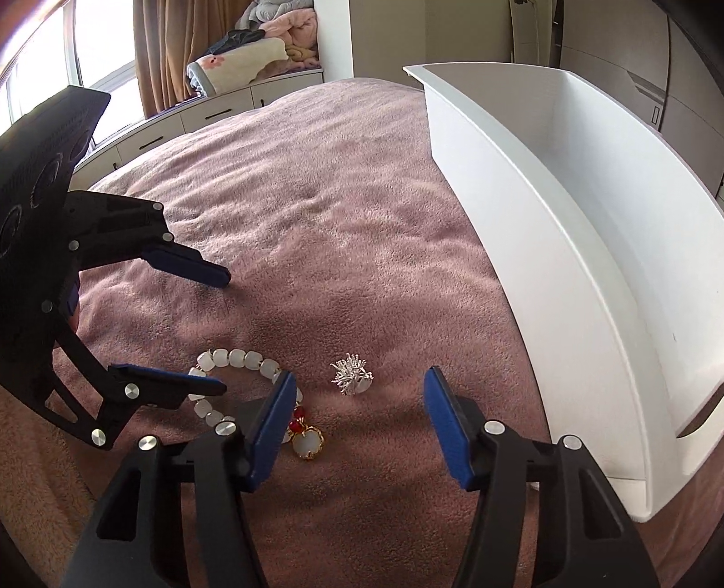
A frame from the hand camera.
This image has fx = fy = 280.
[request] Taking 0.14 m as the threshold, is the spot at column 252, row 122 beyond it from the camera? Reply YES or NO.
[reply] YES
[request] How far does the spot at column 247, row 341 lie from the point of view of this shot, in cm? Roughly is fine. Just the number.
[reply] 15
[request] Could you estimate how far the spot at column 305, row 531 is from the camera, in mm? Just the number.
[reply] 91
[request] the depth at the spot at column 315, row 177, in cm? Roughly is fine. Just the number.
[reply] 25
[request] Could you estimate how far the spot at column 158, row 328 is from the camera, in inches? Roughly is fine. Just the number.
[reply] 6
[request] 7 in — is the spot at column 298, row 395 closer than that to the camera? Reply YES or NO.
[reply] YES
